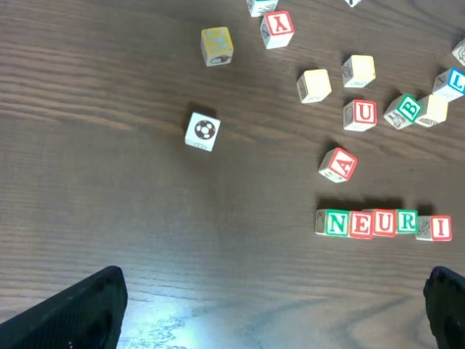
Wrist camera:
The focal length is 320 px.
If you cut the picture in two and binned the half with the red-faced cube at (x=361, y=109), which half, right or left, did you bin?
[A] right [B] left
A
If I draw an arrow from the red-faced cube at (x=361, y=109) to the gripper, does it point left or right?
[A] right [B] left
B
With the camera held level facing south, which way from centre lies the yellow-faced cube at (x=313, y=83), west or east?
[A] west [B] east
A
